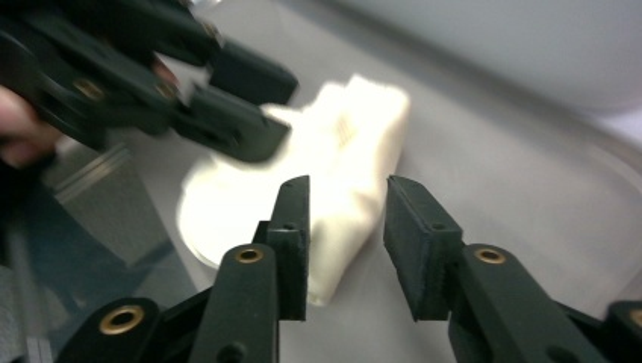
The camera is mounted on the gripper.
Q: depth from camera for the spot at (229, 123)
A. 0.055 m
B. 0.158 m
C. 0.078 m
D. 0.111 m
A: D. 0.111 m
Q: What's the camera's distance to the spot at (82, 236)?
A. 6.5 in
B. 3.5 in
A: A. 6.5 in
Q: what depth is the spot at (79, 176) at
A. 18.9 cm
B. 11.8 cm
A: A. 18.9 cm
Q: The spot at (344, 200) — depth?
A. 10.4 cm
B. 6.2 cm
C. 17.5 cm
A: A. 10.4 cm
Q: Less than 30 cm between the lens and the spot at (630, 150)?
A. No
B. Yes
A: B. Yes
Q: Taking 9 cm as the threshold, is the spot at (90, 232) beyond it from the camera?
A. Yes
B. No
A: A. Yes
